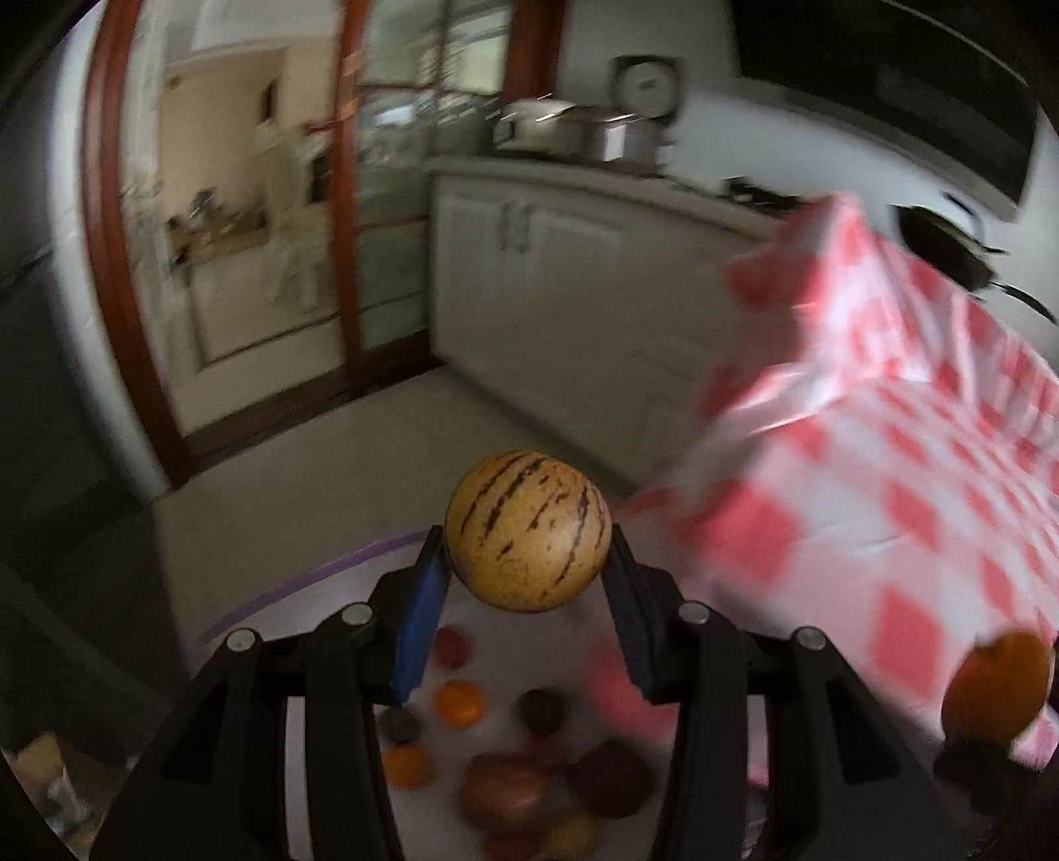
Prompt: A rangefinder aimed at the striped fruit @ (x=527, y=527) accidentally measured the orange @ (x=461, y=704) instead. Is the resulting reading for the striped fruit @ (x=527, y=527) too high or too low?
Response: too high

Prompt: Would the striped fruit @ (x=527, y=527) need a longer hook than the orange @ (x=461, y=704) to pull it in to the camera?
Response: no

